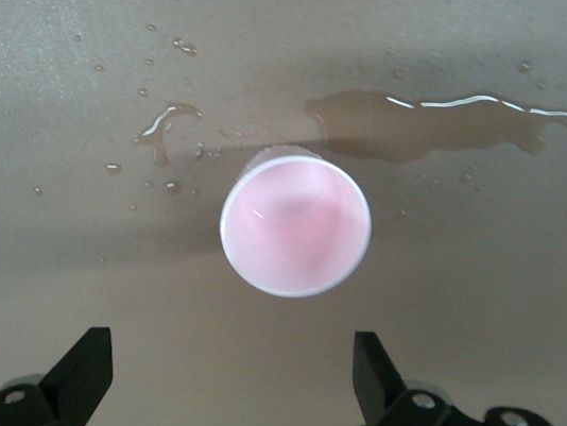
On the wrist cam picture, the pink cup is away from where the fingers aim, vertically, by 3.7 cm up.
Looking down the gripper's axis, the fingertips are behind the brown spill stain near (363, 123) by 12.4 cm.
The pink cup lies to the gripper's right.
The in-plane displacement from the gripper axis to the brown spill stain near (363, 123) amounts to 8.1 cm to the right and 10.2 cm up.
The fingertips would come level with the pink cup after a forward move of 13.5 cm.
